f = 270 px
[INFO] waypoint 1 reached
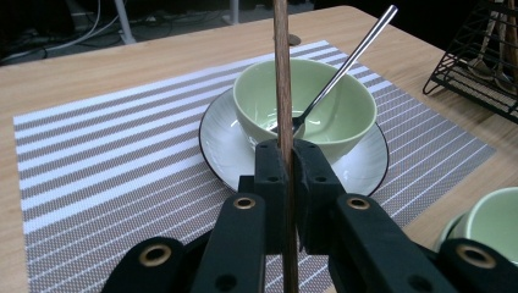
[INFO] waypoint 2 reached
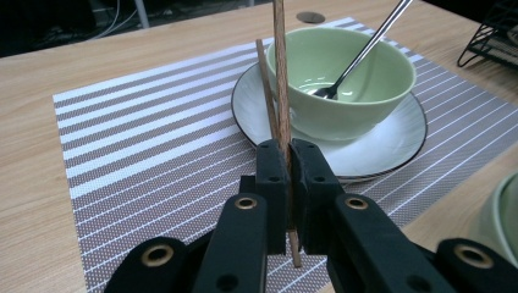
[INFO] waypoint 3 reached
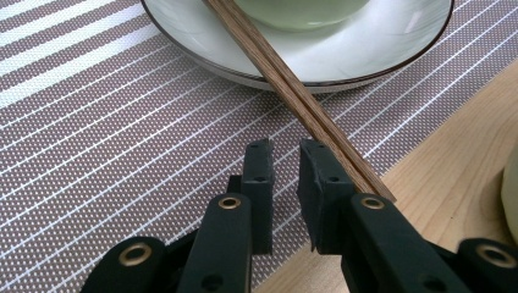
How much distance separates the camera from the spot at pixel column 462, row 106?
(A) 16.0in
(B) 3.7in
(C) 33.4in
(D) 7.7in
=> (D)
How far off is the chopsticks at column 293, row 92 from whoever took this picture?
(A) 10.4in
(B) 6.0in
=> (B)
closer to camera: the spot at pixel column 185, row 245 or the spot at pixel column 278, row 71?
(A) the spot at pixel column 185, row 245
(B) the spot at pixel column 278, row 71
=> (A)
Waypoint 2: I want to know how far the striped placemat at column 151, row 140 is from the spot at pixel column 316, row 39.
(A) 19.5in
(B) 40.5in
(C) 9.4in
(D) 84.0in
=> (C)
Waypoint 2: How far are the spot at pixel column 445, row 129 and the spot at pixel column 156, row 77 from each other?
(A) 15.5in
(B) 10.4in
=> (A)
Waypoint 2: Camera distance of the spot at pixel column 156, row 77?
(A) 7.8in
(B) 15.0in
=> (B)
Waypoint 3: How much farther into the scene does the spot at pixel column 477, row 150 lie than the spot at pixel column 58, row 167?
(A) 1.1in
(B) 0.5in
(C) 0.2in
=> (A)
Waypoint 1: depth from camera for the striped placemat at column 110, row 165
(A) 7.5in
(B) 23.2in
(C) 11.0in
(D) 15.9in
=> (C)
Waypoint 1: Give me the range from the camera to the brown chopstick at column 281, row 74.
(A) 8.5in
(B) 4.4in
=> (B)
